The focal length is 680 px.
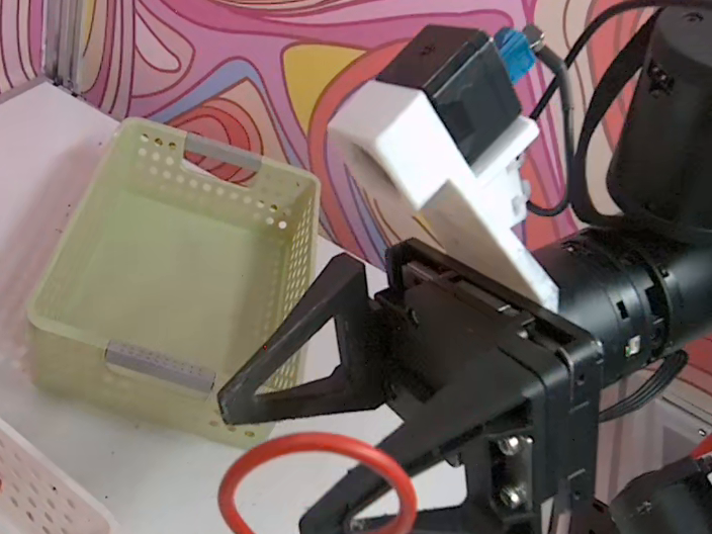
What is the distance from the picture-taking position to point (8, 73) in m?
0.79

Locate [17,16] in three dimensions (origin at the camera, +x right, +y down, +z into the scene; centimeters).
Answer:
(-40.7, -27.7, 77.1)

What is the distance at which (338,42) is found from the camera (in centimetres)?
74.8

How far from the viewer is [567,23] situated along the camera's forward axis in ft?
2.21

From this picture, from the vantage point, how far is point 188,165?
2.370 ft

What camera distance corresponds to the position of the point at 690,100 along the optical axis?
0.784ft

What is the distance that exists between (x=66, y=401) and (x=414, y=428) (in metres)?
0.39

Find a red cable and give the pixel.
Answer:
(308, 442)

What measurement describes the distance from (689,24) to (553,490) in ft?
0.49

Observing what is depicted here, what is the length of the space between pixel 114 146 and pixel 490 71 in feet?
1.69

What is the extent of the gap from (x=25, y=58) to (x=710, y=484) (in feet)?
2.68

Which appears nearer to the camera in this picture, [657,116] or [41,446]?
[657,116]

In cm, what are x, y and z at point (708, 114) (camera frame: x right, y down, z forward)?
(10.5, -4.3, 23.7)

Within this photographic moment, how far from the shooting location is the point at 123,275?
0.62 metres

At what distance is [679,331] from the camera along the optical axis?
28.1cm

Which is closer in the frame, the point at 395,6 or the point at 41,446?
the point at 41,446

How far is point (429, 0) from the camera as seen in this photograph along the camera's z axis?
70.1 cm

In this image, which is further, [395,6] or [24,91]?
[24,91]
